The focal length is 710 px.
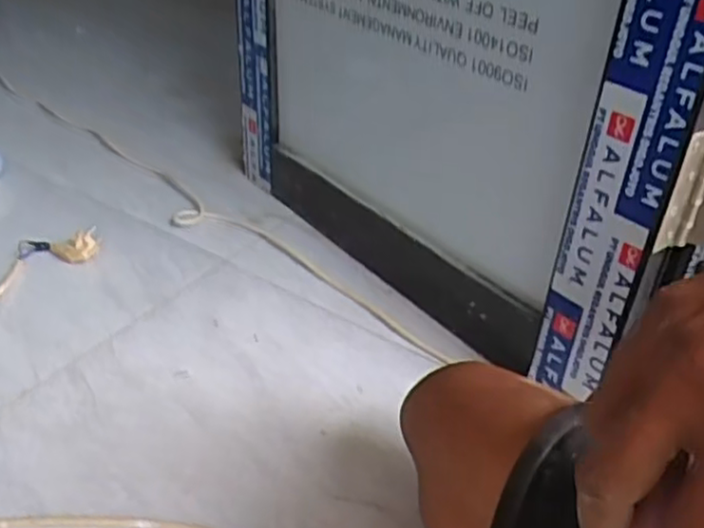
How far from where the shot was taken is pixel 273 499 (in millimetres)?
606

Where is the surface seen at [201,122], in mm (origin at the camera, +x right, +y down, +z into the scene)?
(-282, -266, 1319)

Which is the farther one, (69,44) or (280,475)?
(69,44)

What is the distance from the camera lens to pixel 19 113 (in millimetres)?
1226

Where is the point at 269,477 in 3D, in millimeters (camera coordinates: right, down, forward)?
(-73, 188, 623)

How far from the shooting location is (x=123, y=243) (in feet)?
3.044

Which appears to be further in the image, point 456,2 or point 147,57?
point 147,57

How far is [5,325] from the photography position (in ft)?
2.548

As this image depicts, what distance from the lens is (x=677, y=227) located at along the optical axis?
57.2 centimetres

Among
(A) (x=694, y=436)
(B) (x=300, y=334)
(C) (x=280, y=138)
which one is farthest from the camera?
(C) (x=280, y=138)

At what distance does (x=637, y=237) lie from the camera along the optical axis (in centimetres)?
56.8

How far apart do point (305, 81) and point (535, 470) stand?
61.7 cm

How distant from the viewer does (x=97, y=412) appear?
0.685m

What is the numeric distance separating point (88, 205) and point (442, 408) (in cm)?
70.0

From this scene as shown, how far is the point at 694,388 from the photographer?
0.758ft

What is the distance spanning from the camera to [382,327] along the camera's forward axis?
2.632 ft

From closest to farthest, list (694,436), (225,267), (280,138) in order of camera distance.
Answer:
(694,436) < (225,267) < (280,138)

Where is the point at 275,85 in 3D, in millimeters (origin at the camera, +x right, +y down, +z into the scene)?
(-105, -243, 963)

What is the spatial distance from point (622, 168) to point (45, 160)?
0.910m

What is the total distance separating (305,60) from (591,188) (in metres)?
0.440

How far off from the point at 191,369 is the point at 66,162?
0.546 m

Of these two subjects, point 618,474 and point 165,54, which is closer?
point 618,474

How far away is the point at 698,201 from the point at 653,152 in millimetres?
61
